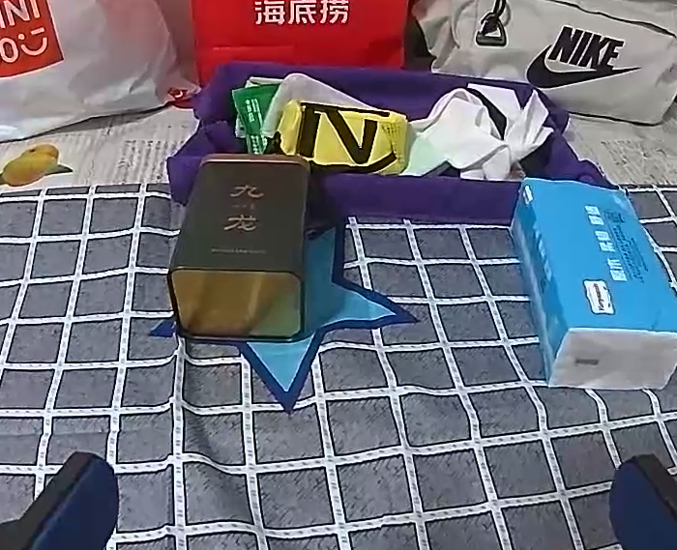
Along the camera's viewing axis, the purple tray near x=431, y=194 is 17.7 inches out.
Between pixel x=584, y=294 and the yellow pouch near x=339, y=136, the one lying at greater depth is the yellow pouch near x=339, y=136.
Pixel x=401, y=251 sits 17.2 inches from the camera.
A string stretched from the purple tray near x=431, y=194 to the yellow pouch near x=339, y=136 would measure 3.6 inches.
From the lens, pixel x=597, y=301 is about 12.9 inches away.
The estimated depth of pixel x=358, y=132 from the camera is 19.0 inches.
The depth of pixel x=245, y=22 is 22.4 inches.
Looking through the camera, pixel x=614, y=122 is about 25.0 inches away.
